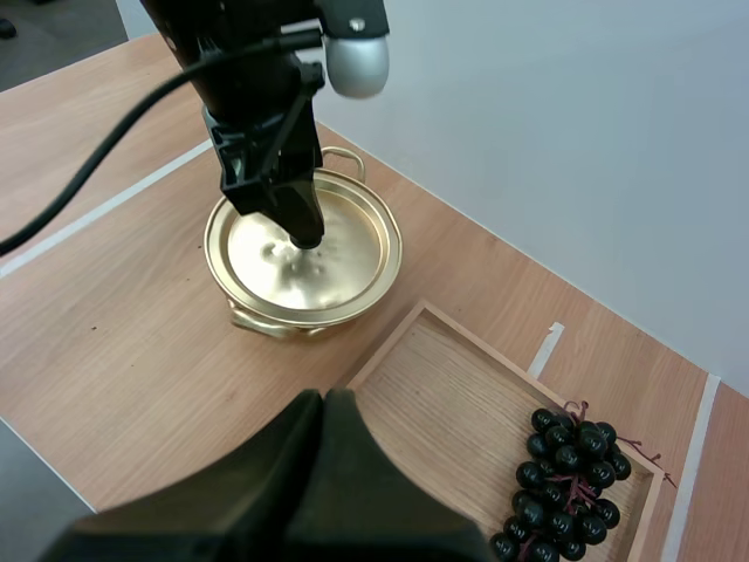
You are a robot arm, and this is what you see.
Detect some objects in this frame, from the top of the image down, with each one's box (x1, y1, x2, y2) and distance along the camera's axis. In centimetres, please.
- gold metal pot: [204, 148, 403, 337], 36.8 cm
- wooden tray: [349, 302, 662, 562], 40.1 cm
- black grape bunch: [490, 409, 632, 562], 33.7 cm

